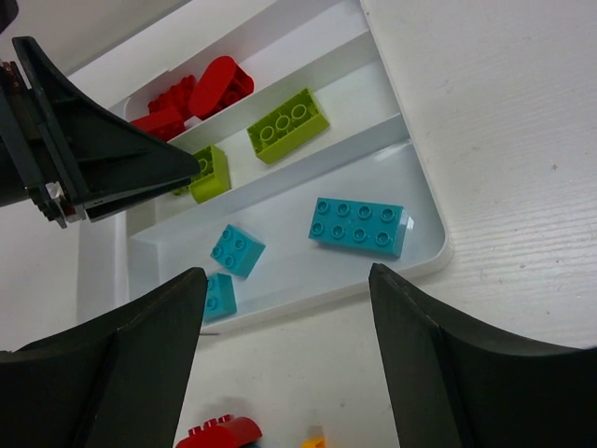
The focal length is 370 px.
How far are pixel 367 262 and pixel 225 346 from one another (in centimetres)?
13.8

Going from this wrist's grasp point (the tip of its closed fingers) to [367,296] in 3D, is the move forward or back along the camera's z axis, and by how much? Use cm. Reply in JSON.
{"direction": "forward", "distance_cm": 11.0}

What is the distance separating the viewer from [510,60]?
252 millimetres

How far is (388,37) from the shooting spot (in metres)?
0.302

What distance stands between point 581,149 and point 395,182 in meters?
0.112

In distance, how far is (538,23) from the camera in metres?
0.249

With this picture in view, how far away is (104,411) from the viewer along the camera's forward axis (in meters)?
0.075

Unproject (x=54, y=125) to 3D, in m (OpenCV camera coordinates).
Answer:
(-0.137, -0.056, 0.203)

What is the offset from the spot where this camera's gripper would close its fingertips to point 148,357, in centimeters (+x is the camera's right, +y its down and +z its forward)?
(-3.5, 1.5, -5.3)

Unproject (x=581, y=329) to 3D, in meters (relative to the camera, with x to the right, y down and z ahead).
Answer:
(0.153, 0.056, 0.199)

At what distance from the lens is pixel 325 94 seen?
1.037 feet

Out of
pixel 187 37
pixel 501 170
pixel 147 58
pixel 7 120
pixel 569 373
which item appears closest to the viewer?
pixel 569 373

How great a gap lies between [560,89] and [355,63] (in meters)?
0.146

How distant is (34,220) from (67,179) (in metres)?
0.379

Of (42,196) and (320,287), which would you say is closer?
(42,196)

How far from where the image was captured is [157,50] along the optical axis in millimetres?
461

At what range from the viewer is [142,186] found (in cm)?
23.5

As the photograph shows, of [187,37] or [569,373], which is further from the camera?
[187,37]

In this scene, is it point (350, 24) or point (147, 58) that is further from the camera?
point (147, 58)

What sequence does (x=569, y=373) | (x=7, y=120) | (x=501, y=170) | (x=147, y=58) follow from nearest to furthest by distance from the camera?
(x=569, y=373), (x=7, y=120), (x=501, y=170), (x=147, y=58)

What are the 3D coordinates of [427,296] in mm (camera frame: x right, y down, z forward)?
(37, 20, 108)

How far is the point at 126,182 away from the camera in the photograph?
0.232 metres

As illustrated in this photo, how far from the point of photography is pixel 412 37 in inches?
11.50

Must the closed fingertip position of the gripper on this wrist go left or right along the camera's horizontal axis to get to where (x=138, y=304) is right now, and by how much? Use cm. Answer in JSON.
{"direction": "left", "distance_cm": 4.0}

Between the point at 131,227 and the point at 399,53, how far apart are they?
0.922 ft

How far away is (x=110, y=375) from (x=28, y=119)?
19.3cm

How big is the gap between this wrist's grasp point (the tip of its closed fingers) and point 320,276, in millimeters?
130
